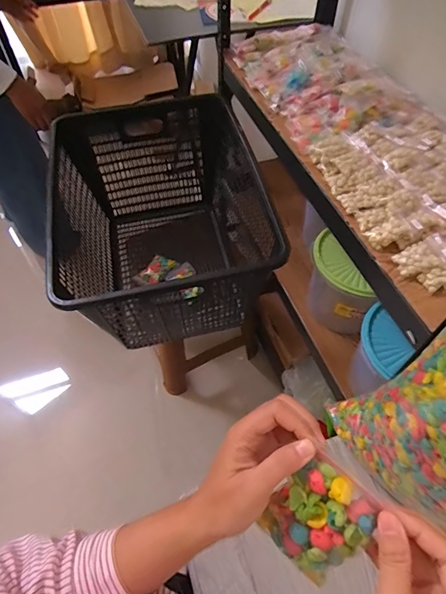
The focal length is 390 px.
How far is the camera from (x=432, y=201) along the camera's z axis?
2.014 feet

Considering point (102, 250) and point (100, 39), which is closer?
point (102, 250)

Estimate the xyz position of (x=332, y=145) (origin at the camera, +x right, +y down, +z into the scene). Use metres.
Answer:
(0.197, -0.273, 0.691)

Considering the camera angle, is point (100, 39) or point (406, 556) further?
point (100, 39)

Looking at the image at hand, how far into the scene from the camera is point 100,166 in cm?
103.6

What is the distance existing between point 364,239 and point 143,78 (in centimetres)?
248.2

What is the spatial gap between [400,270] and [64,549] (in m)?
0.525

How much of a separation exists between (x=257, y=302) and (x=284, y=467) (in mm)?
985

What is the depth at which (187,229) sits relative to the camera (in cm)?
114.7

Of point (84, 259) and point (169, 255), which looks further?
point (169, 255)

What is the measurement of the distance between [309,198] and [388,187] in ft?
0.711

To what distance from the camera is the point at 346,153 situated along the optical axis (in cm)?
68.2

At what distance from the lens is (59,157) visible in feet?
2.886

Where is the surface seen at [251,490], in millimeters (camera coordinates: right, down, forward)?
(18, 127, 253)

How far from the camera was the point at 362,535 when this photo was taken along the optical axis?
245 millimetres

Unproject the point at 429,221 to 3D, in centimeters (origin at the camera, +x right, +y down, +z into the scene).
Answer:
(31.3, -11.5, 58.4)

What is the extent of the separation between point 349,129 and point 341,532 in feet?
2.266

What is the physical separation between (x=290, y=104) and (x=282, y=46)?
0.690 feet

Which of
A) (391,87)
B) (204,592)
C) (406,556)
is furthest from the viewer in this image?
(391,87)

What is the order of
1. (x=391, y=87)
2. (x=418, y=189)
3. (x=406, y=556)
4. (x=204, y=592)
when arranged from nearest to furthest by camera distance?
(x=406, y=556)
(x=204, y=592)
(x=418, y=189)
(x=391, y=87)

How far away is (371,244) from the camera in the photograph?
59.9 cm

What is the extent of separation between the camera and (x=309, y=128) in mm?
759

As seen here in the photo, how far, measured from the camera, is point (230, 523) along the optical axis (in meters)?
0.261
